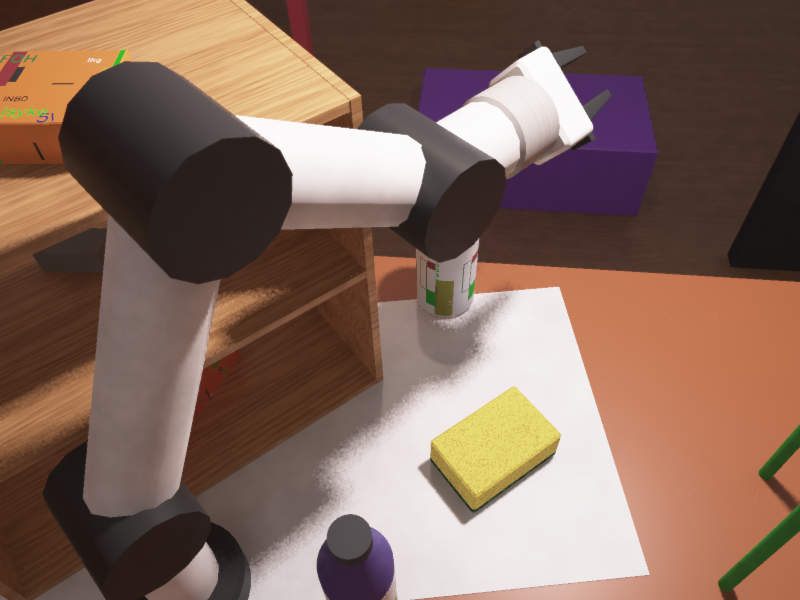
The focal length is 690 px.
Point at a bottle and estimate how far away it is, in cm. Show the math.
Pixel: (356, 562)
Edges: (317, 557), (392, 557)
Size in the image = 392 - 317 = 75 px
Real size ~ 5.3 cm
Depth = focal length * real size / size in the image = 690 * 5.3 / 75 = 48.8 cm
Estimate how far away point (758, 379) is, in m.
0.715
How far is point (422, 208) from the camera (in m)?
0.416
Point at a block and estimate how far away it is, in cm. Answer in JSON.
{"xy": [75, 253], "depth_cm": 57.5}
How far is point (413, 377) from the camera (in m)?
0.726
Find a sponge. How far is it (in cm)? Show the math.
Pixel: (494, 448)
Edges: (447, 480), (540, 412)
Size in the image = sqrt((540 - 447)**2 + (480 - 412)**2) = 115 px
Real size ~ 10.9 cm
Depth = focal length * real size / size in the image = 690 * 10.9 / 115 = 65.4 cm
